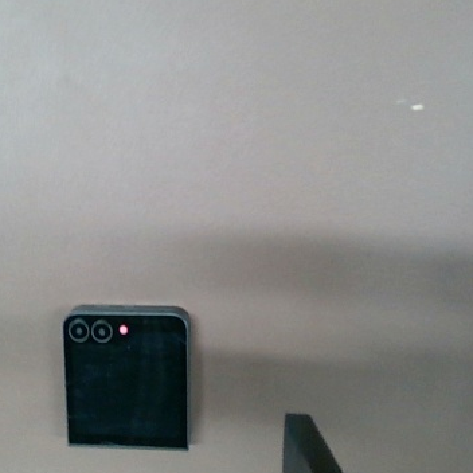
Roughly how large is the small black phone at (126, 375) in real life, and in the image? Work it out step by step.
Physical span ≈ 8.3 cm
Endpoints: (125, 447), (127, 307)
Apparent span = √((127 − 125)² + (447 − 307)²) = 140 px
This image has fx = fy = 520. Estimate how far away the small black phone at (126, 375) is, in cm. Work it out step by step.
Depth = focal length × physical span / apparent span = 520 × 8.3 / 140 = 30.8 cm
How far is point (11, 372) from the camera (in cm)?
31.8
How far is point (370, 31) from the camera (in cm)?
26.9
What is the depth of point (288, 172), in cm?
28.4
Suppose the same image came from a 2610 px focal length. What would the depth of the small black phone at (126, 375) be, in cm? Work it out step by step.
Depth = focal length × physical span / apparent span = 2610 × 8.3 / 140 = 154.7 cm
